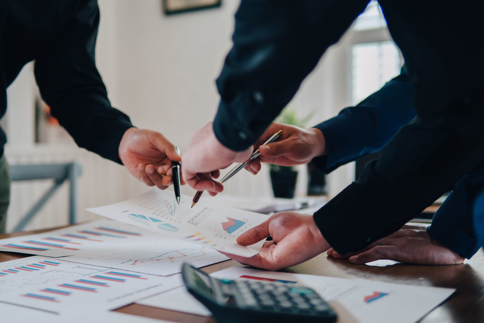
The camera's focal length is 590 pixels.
**What's the depth of the shirt cuff located at 454,226 in this frame? I need it in inches. Roughly is fine.**
30

**Estimate the camera's range to the spot at pixel 456,57. I need it in inches. Roughly is fine.**
22

**the depth at the calculator located at 255,300? I need it in inches. Roughly is fine.**
21

